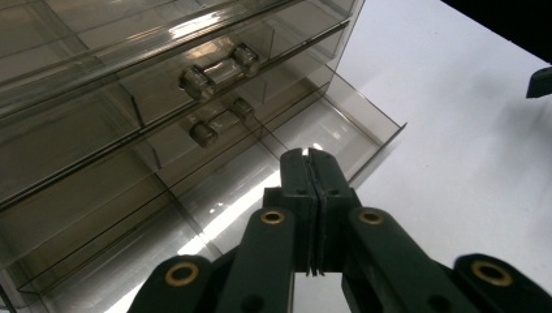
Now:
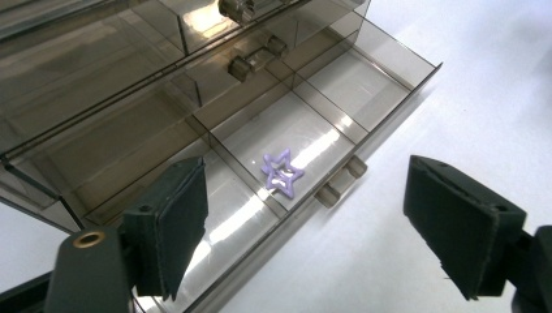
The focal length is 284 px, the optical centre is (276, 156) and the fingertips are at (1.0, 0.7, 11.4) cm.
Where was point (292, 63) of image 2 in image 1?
[261, 115]
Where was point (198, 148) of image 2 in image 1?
[156, 204]
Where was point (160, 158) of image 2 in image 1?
[117, 218]
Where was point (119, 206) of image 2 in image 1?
[65, 269]
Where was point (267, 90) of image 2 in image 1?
[234, 144]
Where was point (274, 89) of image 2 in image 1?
[242, 141]
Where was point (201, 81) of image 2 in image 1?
[158, 147]
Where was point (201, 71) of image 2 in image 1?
[159, 138]
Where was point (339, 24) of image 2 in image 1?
[313, 75]
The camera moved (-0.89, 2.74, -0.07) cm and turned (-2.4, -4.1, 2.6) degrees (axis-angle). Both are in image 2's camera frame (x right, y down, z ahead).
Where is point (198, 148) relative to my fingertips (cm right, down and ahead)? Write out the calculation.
In image 1: (156, 204)
Lens distortion: small
Corrected for the turn = (156, 204) rotated by (2.4, 4.1, -2.6) degrees = (182, 195)
Disparity in y = 195 - 148 = 47 px
Pixels from centre = 195 - 156 = 39 px
Depth = (focal length * move down - pixels from centre * move ahead) / disparity = (284 * 2.74 - 39 * (-0.07)) / 47 = (778.16 - (-2.73)) / 47 = 780.89 / 47 = 16.6 cm
Right of the camera = (x - centre x) * depth / focal length = (198 - 276) * 16.6 / 284 = -4.6 cm
Down from the camera = (y - centre y) * depth / focal length = (148 - 156) * 16.6 / 284 = -0.5 cm
From the fingertips = (right, down, depth) - fingertips = (-4.6, -0.5, 16.6) - (1.0, 0.7, 11.4) = (-5.6, -1.2, 5.2) cm
Between the fingers? no
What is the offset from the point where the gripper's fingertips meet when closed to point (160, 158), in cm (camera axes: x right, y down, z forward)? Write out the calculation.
In image 1: (117, 218)
Lens distortion: small
Corrected for the turn = (117, 218) rotated by (2.4, 4.1, -2.6) degrees = (146, 210)
Disparity in y = 210 - 158 = 52 px
Pixels from centre = 210 - 156 = 54 px
Depth = (focal length * move down - pixels from centre * move ahead) / disparity = (284 * 2.74 - 54 * (-0.07)) / 52 = (778.16 - (-3.78)) / 52 = 781.94 / 52 = 15.0 cm
Right of the camera = (x - centre x) * depth / focal length = (160 - 276) * 15.0 / 284 = -6.1 cm
Down from the camera = (y - centre y) * depth / focal length = (158 - 156) * 15.0 / 284 = 0.1 cm
From the fingertips = (right, down, depth) - fingertips = (-6.1, 0.1, 15.0) - (1.0, 0.7, 11.4) = (-7.1, -0.6, 3.6) cm
Between the fingers? no
